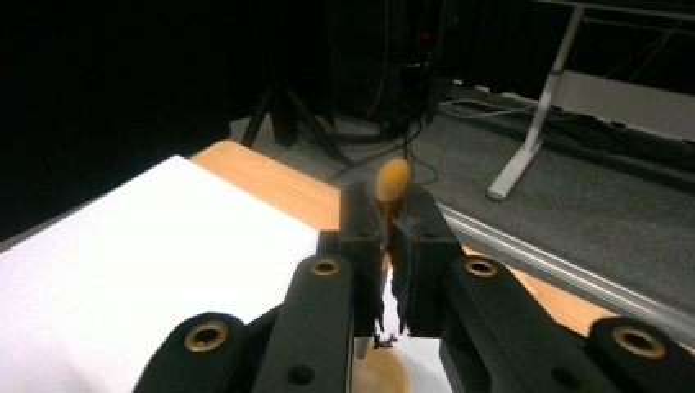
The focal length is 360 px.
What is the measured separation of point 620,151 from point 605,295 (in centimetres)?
86.5

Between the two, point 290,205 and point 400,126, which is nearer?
point 290,205

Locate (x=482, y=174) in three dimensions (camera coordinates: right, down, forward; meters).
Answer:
(0.582, -0.093, 1.524)

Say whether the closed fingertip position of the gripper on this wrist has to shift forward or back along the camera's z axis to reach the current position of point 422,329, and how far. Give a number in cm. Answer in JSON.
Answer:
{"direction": "back", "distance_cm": 3.2}

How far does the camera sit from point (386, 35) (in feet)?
4.730

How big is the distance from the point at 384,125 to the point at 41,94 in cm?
129.6

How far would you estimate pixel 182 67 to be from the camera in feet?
3.363

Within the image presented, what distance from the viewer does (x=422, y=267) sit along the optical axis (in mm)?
77

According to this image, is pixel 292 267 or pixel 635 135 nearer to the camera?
pixel 292 267

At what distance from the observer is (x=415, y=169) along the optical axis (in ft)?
5.150

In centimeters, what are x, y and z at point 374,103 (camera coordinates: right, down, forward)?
(13.0, -43.2, 167.2)

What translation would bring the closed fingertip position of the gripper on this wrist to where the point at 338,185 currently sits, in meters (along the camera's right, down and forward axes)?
(-0.044, -0.050, 1.400)

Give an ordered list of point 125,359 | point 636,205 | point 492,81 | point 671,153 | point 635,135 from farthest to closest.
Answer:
point 492,81 → point 635,135 → point 671,153 → point 636,205 → point 125,359

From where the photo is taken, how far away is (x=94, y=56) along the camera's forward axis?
80.8 centimetres

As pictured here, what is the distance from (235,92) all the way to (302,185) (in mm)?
1106

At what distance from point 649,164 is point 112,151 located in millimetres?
2022

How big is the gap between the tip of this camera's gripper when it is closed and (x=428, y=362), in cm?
27.6

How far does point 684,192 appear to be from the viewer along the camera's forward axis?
4.601ft

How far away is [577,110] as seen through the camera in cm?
140.6

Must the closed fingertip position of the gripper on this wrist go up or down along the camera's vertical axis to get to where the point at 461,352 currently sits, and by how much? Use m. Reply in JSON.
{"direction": "down", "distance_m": 0.024}

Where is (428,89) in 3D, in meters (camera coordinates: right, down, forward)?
(0.400, -0.523, 1.740)

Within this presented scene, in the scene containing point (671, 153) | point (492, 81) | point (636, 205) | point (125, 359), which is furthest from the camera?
point (492, 81)

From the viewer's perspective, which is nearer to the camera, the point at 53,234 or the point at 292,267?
the point at 292,267

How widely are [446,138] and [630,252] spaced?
858 mm

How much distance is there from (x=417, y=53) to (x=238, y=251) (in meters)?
1.466

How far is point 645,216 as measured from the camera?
4.317ft

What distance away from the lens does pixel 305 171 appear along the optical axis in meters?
1.589
